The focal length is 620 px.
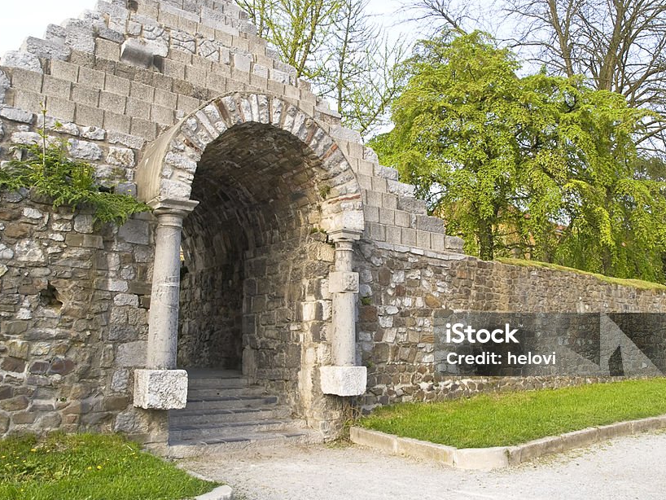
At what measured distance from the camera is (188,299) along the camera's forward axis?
11.9 meters

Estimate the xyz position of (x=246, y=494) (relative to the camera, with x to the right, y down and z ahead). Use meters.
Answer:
(-0.70, 1.97, 5.06)

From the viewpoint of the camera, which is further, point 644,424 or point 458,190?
point 458,190

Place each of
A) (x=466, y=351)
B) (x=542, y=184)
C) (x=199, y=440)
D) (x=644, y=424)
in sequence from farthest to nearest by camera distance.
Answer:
(x=542, y=184) → (x=466, y=351) → (x=644, y=424) → (x=199, y=440)

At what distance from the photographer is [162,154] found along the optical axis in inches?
241

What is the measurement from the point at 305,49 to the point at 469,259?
28.8ft

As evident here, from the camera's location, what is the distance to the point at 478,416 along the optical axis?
7.76 m

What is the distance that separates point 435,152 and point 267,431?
899 cm

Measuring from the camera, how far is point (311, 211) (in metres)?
7.98

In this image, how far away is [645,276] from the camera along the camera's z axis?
17675mm

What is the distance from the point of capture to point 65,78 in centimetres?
647

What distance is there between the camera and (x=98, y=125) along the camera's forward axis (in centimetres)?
644

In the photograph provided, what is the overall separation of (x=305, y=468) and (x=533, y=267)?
6.70m

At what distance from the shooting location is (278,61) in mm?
8722

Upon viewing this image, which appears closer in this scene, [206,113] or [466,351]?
[206,113]

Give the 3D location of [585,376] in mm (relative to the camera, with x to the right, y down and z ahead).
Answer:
(5128, 2567, 12480)

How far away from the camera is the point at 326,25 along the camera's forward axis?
53.7ft

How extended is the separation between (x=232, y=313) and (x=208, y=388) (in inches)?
82.9

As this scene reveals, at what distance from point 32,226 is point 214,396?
3436mm

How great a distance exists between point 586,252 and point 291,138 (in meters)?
12.2

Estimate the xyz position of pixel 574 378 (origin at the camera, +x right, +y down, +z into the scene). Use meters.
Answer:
(4.77, 2.53, 12.15)

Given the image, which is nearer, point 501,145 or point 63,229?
point 63,229

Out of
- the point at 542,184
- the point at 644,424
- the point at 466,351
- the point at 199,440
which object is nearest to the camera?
the point at 199,440
